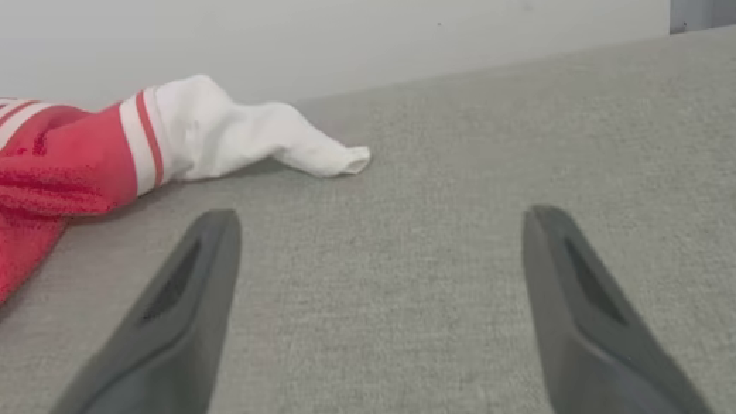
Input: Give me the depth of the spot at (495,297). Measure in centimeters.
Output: 22.8
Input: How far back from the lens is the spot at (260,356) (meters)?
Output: 0.231
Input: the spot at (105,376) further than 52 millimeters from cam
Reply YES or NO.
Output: YES.
